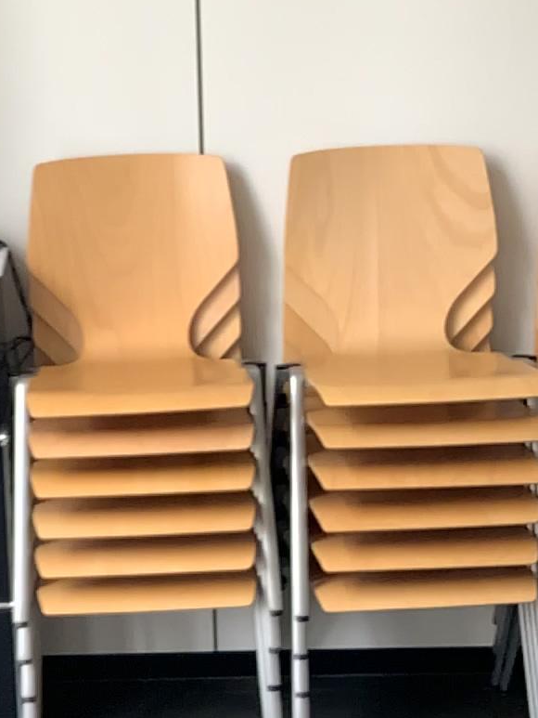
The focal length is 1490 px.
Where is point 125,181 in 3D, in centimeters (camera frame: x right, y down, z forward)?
(-29, -36, 304)

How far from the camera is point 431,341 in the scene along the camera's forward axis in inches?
122

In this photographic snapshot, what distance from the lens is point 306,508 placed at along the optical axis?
2724mm

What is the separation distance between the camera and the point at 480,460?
278 centimetres

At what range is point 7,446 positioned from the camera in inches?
113

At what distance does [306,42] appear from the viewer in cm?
306

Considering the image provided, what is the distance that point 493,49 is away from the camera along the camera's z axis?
3.09 meters

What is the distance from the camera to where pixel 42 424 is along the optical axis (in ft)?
8.93

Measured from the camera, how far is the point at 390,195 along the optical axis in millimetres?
3054

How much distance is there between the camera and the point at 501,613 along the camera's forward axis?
2.95 m
